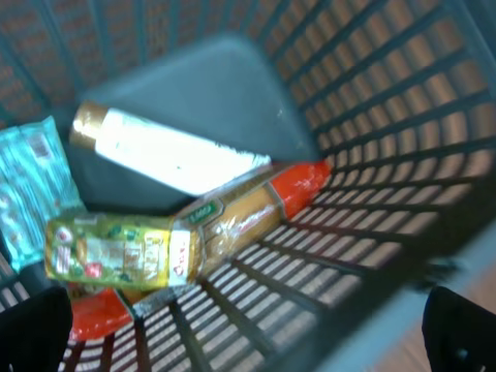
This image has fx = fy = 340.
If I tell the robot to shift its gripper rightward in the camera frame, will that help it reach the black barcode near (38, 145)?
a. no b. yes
a. no

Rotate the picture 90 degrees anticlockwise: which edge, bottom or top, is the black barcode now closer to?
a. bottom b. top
a. bottom

